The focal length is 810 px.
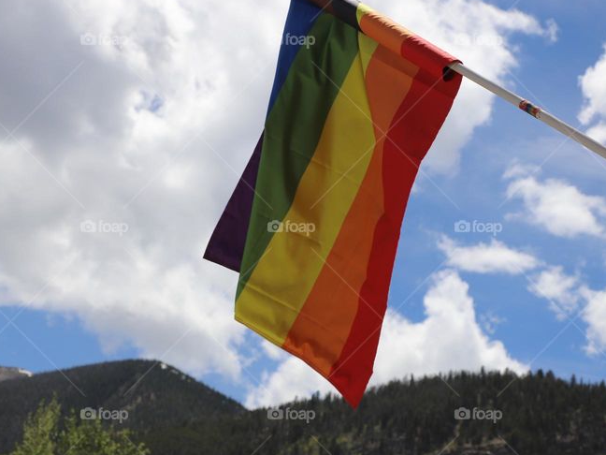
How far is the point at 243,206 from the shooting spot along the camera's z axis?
847 centimetres

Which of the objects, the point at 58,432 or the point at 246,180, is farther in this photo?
the point at 58,432

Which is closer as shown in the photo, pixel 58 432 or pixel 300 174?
pixel 300 174

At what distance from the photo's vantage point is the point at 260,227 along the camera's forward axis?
8094 mm

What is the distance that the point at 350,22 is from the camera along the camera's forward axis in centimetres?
753

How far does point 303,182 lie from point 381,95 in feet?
3.81

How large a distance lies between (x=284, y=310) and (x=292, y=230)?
0.79 metres

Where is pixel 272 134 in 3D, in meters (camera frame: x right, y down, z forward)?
(-0.31, -0.94, 8.24)

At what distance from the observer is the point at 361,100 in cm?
781

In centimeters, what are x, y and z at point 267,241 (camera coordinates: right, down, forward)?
(-35, 13, 804)

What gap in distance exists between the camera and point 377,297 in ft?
24.9

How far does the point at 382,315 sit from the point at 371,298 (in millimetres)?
203

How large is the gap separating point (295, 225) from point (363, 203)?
2.55 ft

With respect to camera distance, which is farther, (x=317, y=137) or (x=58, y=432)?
(x=58, y=432)

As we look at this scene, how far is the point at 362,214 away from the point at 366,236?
0.21 m

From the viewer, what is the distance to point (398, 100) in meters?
7.41

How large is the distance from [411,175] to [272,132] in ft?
5.36

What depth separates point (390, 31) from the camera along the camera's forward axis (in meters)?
6.83

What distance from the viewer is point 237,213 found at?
8479 mm

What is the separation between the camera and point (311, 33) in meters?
8.07

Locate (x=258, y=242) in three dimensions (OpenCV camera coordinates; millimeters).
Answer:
(-440, 152, 8058)
